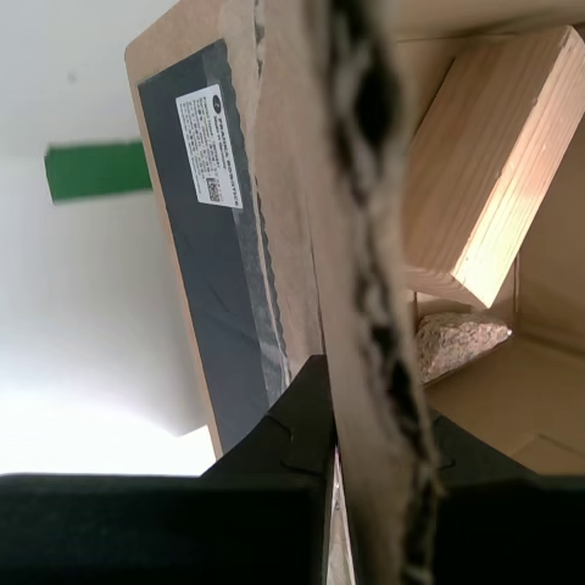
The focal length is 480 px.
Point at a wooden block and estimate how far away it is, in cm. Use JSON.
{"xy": [501, 122], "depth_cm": 20.2}
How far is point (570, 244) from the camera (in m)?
0.284
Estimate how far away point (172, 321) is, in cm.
20.3
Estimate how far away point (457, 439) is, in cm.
6.6
